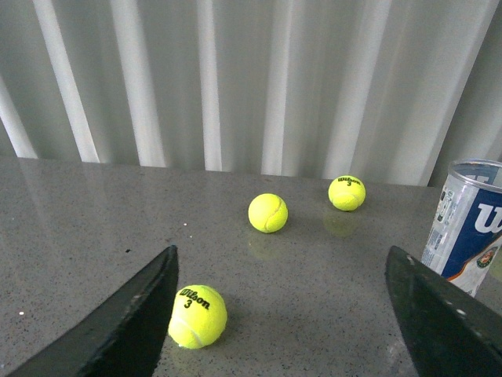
how far left or right do the fingers have to go to be in line with the can at <471, 228>
1. 211 millimetres to the left 2. 211 millimetres to the right
2
How far in the gripper's pointing direction does the can at <471, 228> lie beyond the fingertips?
1. 172 millimetres 2. 89 millimetres
1
